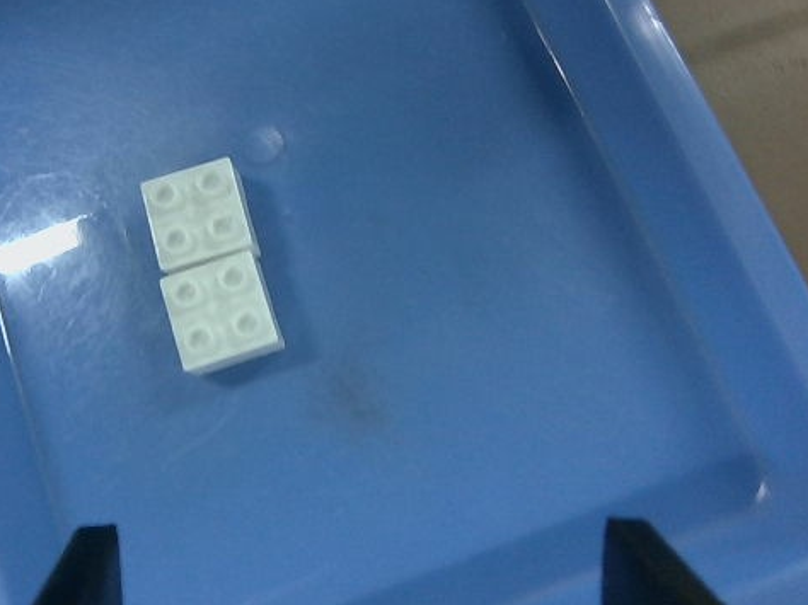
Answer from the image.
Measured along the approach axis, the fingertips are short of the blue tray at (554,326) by 106 millimetres.
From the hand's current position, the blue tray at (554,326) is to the right.
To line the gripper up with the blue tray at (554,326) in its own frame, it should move 73 millimetres right and 22 millimetres up.
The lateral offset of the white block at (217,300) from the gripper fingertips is 38 millimetres left.
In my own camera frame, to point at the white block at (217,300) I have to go up.
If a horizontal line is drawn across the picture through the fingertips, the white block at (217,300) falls above it.
